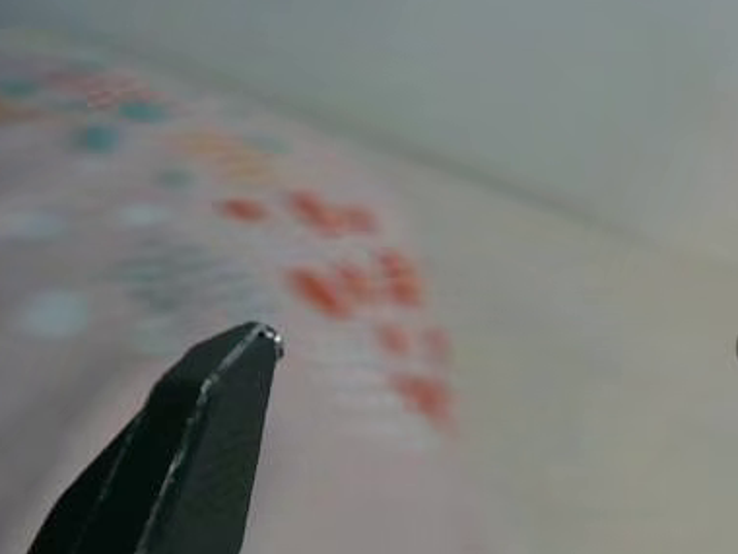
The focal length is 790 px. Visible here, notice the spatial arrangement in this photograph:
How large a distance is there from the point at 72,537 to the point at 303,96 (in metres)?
0.864

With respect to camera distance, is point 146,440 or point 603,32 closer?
point 146,440

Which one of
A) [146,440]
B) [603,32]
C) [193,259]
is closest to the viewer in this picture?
[146,440]

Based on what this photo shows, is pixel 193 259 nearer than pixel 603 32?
Yes

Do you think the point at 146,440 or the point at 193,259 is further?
the point at 193,259

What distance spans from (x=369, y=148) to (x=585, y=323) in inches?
12.56

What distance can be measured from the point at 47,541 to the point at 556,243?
2.947 ft

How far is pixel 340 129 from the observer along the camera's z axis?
0.920 meters

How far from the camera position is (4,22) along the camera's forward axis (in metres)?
0.888

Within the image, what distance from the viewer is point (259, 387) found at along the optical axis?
11.0 centimetres

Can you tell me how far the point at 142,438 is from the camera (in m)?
0.084

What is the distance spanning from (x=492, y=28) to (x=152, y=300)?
2.084 ft

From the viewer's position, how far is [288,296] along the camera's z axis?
40.0cm

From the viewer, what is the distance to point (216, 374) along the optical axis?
9.4cm

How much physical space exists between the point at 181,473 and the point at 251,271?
333mm

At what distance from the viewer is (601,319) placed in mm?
843

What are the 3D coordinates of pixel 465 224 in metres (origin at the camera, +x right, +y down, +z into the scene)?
(0.107, -0.058, 0.863)

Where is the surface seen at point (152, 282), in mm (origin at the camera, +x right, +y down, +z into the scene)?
(-96, 2, 370)

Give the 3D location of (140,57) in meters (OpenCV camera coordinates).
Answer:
(-0.241, -0.235, 0.868)

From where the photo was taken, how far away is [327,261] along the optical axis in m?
0.472

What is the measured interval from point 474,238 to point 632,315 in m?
0.207

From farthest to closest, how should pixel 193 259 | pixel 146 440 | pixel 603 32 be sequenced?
pixel 603 32 → pixel 193 259 → pixel 146 440

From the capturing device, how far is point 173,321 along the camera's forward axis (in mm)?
339
